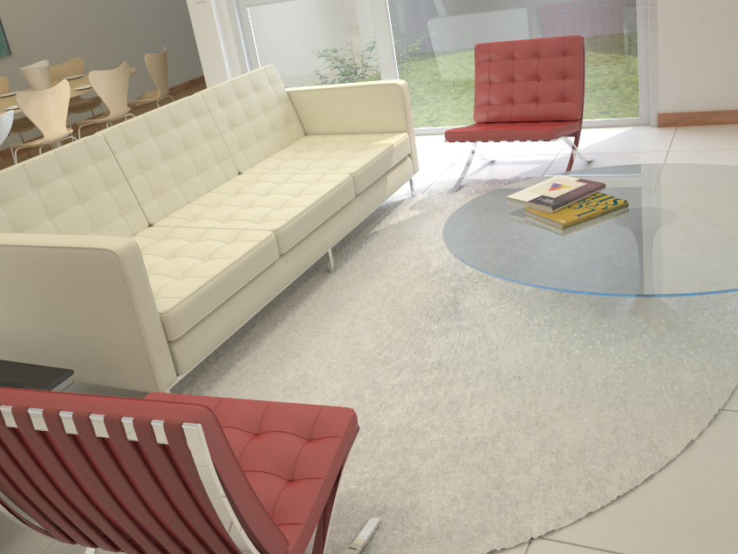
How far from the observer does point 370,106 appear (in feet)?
15.4

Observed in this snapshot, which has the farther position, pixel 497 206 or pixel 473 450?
pixel 497 206

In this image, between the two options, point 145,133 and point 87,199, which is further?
point 145,133

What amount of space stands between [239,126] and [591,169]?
2012mm

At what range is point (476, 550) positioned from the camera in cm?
210

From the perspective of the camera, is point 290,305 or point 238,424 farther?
point 290,305

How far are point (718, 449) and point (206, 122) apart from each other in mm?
3023

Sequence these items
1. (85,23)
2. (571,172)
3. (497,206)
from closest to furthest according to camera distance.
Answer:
(497,206)
(571,172)
(85,23)

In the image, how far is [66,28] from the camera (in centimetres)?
892

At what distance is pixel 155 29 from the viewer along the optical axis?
10250mm

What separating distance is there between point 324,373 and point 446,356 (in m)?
0.48

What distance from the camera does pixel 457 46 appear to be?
5871 mm

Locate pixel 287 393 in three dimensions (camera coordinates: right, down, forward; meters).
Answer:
(-0.31, 0.45, 2.98)

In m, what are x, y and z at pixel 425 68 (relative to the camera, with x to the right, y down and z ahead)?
(0.44, -1.65, 6.06)

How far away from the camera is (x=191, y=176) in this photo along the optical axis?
13.2ft

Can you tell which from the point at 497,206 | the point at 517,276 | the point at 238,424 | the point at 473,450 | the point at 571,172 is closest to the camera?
the point at 238,424

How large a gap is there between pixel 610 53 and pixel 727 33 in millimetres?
753

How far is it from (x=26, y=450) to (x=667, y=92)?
490cm

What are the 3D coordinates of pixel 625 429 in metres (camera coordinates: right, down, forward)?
(0.81, 0.48, 2.47)

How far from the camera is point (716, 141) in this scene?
4.95 metres

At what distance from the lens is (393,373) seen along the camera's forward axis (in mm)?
2983

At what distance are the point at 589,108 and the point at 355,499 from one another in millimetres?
4154

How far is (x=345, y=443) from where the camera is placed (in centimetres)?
203
